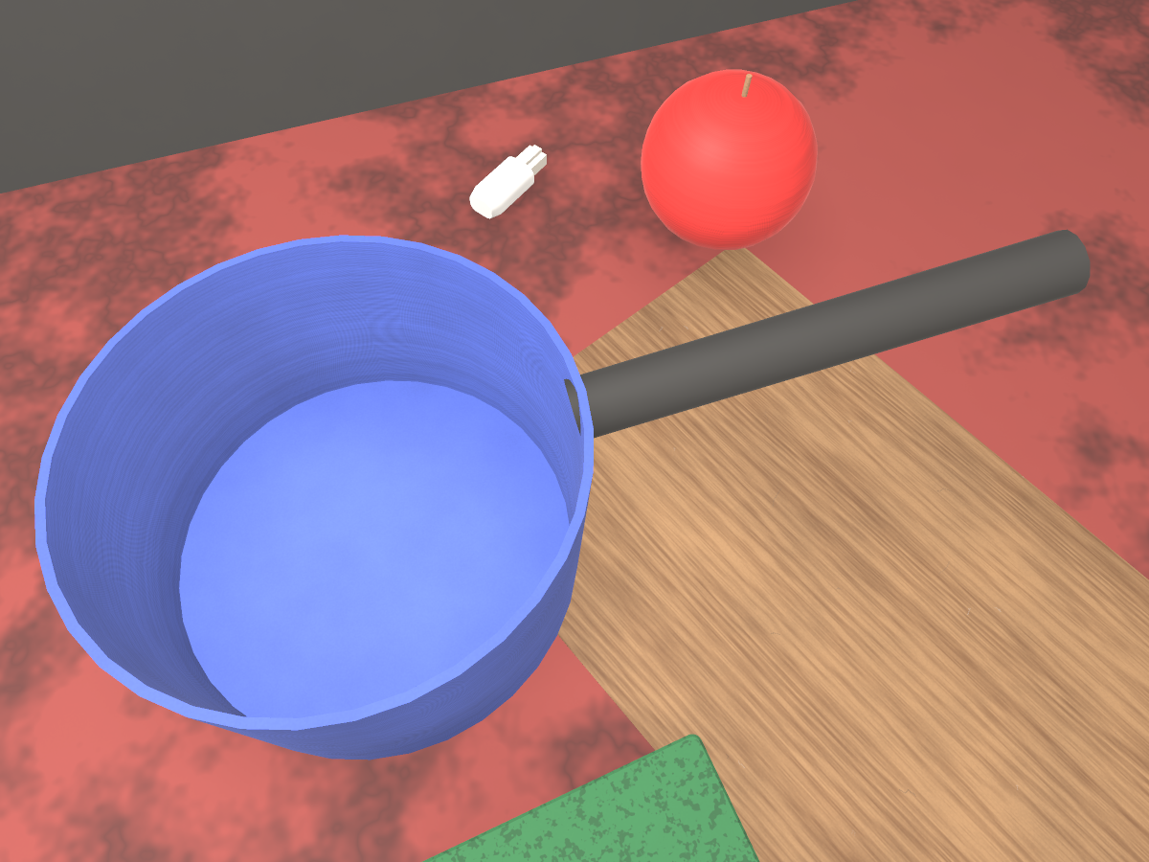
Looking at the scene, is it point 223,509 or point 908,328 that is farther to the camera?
point 223,509

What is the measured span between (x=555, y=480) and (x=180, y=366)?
153mm

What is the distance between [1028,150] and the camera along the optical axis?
45.5 cm

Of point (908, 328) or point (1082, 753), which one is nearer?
point (908, 328)

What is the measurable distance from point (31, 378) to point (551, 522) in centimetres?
25.1

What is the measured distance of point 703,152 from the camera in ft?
1.160

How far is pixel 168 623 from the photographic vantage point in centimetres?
29.6

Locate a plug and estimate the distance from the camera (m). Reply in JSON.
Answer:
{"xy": [507, 182], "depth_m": 0.415}

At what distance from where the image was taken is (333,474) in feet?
1.130

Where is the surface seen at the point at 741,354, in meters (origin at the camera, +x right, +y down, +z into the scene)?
(0.054, -0.025, 0.259)

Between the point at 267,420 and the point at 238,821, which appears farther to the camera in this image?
the point at 267,420

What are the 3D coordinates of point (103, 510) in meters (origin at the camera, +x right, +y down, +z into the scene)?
(-0.160, 0.027, 0.271)

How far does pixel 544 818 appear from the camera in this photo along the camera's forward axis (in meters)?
0.261

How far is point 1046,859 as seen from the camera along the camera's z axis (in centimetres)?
28.5

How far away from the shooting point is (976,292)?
10.09 inches

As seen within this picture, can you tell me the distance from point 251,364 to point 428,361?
2.84 inches

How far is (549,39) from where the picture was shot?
2.384 feet

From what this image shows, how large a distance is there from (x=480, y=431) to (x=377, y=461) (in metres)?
0.046
